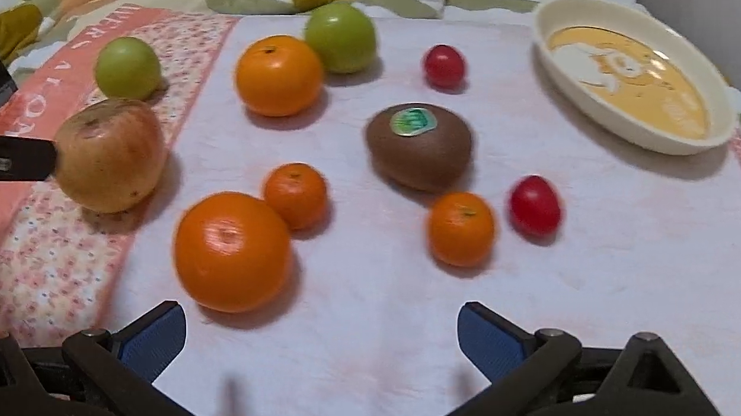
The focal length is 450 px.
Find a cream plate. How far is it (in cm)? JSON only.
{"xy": [613, 81], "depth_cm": 30.0}
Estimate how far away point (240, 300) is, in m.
0.195
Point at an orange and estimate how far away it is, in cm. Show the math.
Position in the image: (231, 241)
Edge pixels: (232, 192), (232, 312)
Apparent size = 312 - 192 = 120 px
Physical size ≈ 5.6 cm
Depth = focal length × physical size / apparent size = 450 × 5.6 / 120 = 21.0 cm
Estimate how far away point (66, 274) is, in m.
0.236
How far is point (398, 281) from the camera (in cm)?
22.2
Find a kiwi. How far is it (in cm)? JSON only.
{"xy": [419, 145], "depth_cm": 22.6}
